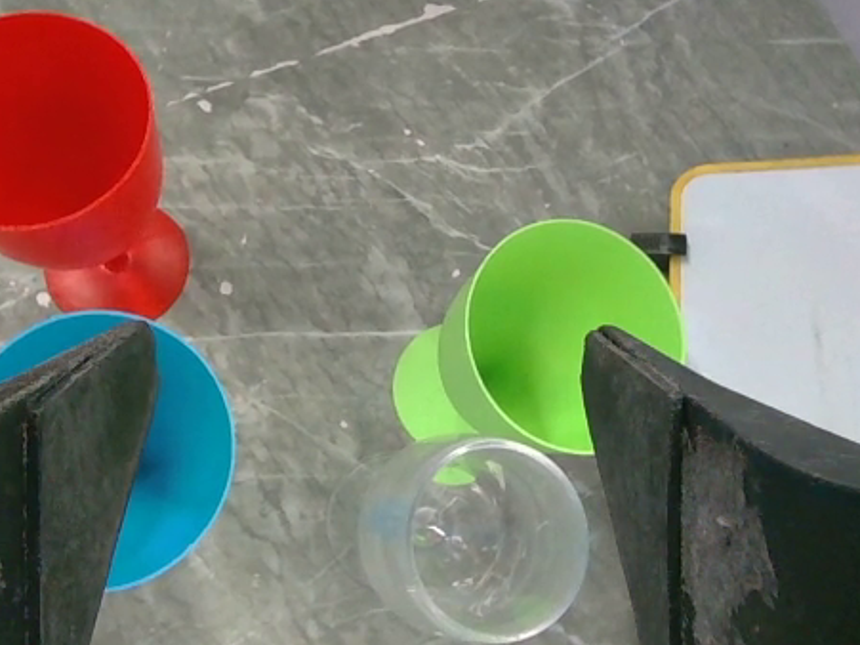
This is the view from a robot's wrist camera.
- To slide the red goblet at pixel [25, 134] toward the centre of the photo, which side of it should you push on, right or left?
- Left.
- Turned upside down, would this picture show the red goblet at pixel [25, 134] on the gripper's left?
- No.
